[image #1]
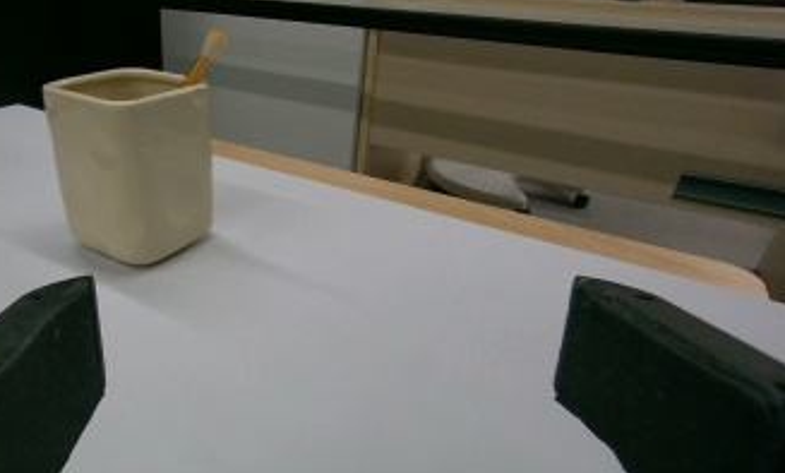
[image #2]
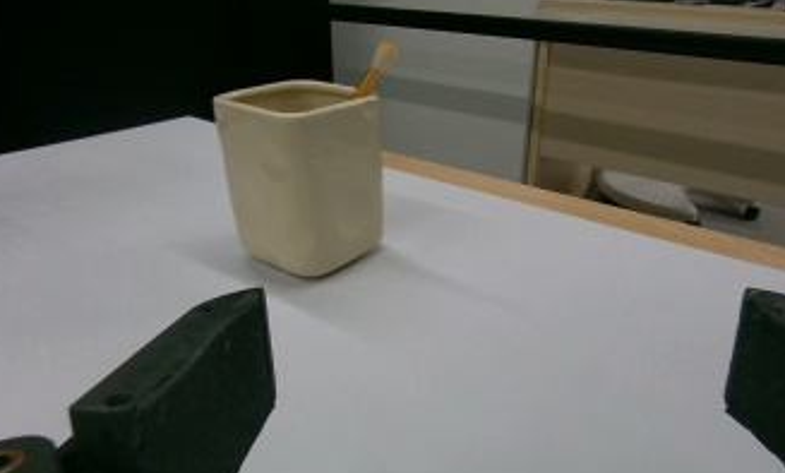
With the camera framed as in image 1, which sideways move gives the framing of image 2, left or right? left
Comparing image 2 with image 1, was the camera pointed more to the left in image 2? yes
